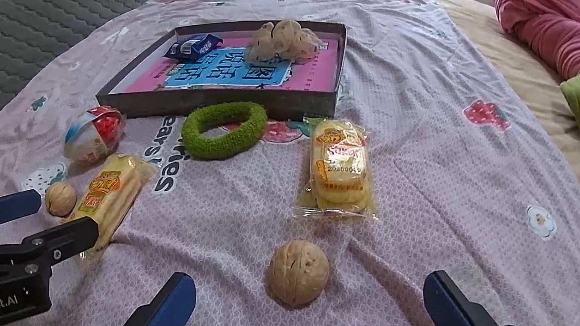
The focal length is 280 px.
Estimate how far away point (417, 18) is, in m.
0.51
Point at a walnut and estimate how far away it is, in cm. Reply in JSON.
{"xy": [299, 265], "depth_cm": 14.1}
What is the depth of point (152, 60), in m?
0.36
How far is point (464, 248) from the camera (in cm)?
16.5
